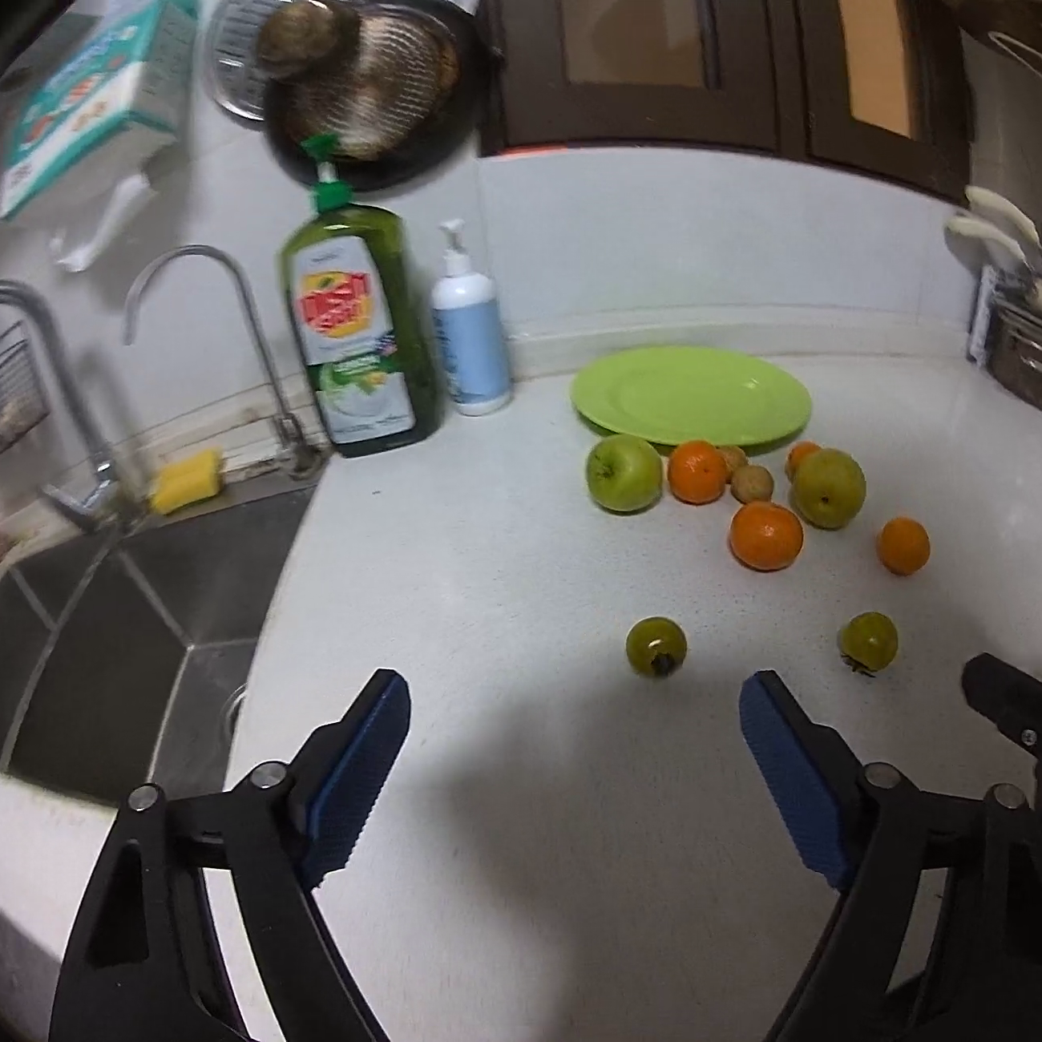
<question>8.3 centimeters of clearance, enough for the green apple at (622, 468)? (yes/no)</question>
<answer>Yes</answer>
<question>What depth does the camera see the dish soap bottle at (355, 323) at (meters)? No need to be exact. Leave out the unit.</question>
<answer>0.34</answer>
